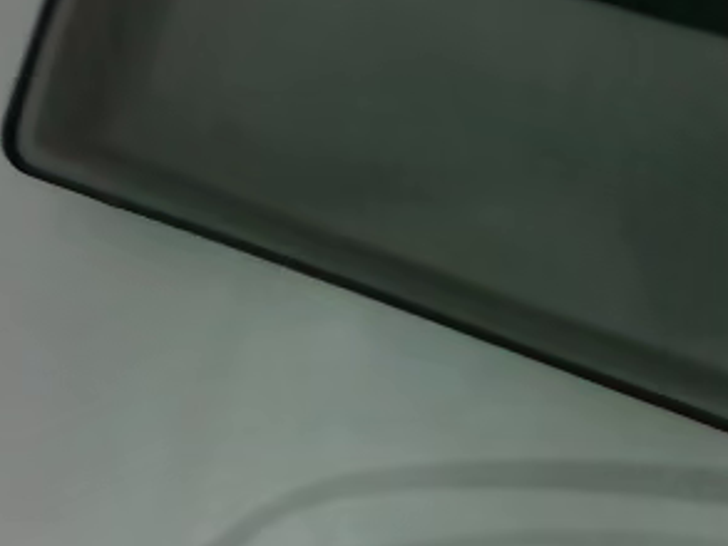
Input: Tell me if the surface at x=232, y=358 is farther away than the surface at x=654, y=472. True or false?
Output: True.
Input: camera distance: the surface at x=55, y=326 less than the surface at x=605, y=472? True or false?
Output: False.
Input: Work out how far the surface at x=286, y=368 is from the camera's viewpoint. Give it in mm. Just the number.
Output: 231
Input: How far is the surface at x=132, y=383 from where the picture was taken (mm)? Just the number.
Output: 243
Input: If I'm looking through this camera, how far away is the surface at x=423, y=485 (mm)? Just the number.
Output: 219
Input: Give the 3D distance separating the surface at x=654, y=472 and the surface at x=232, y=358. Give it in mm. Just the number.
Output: 69
